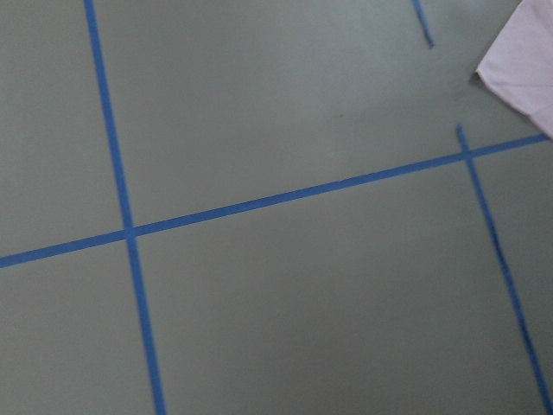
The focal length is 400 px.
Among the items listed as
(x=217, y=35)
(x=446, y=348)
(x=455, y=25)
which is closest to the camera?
(x=446, y=348)

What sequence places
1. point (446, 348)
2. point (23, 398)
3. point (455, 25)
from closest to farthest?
1. point (23, 398)
2. point (446, 348)
3. point (455, 25)

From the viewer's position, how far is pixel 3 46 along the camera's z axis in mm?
435

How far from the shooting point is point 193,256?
0.415m

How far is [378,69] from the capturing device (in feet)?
1.568

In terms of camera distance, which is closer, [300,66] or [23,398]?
[23,398]

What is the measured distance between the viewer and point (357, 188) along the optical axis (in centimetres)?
44.8

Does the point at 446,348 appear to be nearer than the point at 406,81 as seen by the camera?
Yes

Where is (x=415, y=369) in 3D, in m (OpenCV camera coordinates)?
(0.144, 0.166, 0.418)

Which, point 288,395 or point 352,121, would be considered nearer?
point 288,395

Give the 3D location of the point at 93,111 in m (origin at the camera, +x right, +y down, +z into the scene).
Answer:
(-0.197, -0.105, 0.432)

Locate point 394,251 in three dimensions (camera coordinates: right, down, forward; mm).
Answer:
(128, 45, 439)

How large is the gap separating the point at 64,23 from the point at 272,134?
0.263m

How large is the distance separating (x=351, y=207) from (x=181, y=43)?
26.6 centimetres

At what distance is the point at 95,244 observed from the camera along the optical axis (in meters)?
0.407

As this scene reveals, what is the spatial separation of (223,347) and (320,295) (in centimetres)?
11.2

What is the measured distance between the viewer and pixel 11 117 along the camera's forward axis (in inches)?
16.60

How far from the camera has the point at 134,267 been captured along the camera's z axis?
407 mm

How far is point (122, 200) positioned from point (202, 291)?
0.127 meters

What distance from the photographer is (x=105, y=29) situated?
1.479 ft

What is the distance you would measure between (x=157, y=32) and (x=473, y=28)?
0.388 m

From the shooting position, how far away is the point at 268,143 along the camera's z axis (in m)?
0.446

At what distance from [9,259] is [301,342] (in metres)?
0.302
